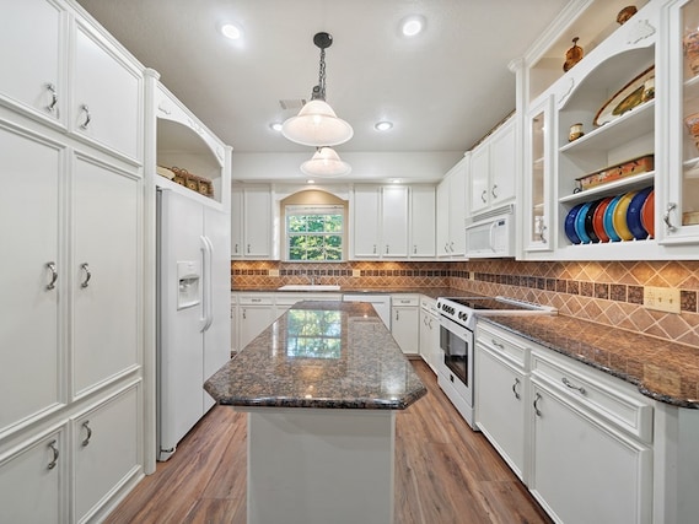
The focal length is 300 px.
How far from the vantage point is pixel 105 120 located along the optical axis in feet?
4.69

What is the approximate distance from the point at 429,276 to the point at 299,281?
1911 mm

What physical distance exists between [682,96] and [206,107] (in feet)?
10.3

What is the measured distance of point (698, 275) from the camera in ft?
4.73

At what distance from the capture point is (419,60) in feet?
7.11

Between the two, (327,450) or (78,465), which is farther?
(78,465)

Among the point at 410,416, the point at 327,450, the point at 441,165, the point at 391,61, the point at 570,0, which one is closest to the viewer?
the point at 327,450

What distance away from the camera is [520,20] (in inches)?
72.6

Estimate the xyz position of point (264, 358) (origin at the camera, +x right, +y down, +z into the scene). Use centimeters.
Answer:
(-33, 37, 113)

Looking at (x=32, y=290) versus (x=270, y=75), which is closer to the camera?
(x=32, y=290)

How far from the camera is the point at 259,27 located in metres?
1.81

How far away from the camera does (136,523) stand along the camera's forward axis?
1435 mm

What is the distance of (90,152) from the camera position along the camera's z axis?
1.33m

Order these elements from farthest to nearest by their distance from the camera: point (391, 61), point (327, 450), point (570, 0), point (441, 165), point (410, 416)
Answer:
point (441, 165), point (410, 416), point (391, 61), point (570, 0), point (327, 450)

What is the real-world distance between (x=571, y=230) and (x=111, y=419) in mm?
2787

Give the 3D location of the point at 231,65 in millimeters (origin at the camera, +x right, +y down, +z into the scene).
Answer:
(-871, -1442, 2153)

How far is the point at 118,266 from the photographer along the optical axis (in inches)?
60.0

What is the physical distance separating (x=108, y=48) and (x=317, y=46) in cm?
116

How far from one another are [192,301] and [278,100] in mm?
1874

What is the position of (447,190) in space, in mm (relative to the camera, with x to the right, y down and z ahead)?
(1196, -876, 3754)

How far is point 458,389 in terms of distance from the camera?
8.55 feet

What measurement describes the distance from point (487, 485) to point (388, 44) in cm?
280

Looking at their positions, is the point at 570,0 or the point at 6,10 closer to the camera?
the point at 6,10
